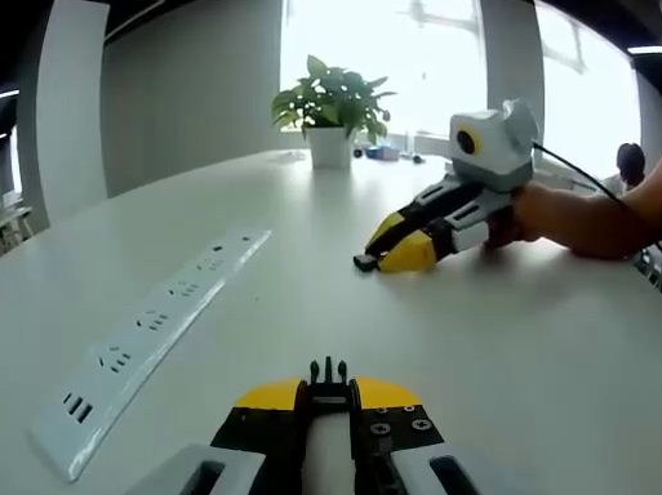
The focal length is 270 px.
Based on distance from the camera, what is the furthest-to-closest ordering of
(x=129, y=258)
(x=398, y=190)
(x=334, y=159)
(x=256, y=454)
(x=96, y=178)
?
1. (x=96, y=178)
2. (x=334, y=159)
3. (x=398, y=190)
4. (x=129, y=258)
5. (x=256, y=454)

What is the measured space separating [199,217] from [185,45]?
2477 mm

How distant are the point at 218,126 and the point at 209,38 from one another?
88.9cm

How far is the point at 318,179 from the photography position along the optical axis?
25.01 inches

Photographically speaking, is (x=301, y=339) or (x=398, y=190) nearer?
(x=301, y=339)

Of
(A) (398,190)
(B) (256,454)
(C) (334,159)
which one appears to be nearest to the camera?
(B) (256,454)

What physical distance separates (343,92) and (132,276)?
75.1cm

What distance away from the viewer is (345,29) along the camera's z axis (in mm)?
1749

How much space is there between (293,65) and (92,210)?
81.70 inches

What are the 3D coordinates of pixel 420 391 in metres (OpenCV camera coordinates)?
(0.046, 0.073, 0.120)

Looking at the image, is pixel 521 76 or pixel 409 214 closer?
pixel 409 214

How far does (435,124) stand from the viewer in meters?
1.948

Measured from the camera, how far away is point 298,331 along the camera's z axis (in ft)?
0.537

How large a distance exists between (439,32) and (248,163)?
2011 millimetres

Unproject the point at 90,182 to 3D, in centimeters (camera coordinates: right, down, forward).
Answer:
(-181.3, -51.4, 143.6)

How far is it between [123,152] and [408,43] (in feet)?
9.238

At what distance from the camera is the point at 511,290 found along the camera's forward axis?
20.3 centimetres

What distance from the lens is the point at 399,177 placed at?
2.296 feet

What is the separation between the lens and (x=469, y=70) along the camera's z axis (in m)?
1.701

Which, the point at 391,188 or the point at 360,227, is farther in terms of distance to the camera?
the point at 391,188

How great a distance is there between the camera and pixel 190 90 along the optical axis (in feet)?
6.158

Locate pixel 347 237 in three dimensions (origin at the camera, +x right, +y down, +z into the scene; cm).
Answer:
(1.9, -1.1, 30.6)

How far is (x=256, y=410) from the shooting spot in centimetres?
7.9
